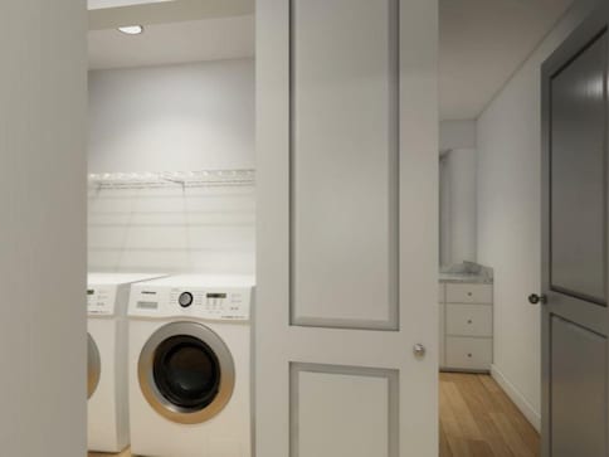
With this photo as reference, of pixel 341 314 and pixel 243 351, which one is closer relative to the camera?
pixel 341 314

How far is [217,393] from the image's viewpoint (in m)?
2.25

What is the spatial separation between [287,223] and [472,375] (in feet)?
10.1

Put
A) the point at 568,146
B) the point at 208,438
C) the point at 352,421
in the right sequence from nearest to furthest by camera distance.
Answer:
the point at 352,421 → the point at 568,146 → the point at 208,438

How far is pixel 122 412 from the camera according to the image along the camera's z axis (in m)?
2.43

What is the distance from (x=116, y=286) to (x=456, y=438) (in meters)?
2.26

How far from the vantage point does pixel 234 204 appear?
293 centimetres

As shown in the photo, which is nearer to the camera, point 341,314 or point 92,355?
point 341,314

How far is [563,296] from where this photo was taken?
190 centimetres

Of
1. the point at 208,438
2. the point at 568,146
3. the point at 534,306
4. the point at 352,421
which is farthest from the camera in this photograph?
the point at 534,306

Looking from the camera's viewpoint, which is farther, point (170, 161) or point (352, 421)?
point (170, 161)

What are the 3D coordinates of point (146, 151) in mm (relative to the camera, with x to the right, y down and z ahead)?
(-1187, -577, 3093)

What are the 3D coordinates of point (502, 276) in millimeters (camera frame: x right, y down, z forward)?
(1688, 407, 3522)

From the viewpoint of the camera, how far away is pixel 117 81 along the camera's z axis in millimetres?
3134

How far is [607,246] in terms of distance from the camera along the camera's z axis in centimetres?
154

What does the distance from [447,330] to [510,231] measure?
1.16 meters

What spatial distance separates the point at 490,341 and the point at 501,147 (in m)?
1.77

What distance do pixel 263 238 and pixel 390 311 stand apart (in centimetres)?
56

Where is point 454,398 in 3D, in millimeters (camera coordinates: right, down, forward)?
(1188, 1342, 3265)

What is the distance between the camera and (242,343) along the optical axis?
2203 mm

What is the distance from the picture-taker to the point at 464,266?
4.50 m

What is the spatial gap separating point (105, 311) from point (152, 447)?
0.81 meters

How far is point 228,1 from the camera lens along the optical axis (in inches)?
70.4
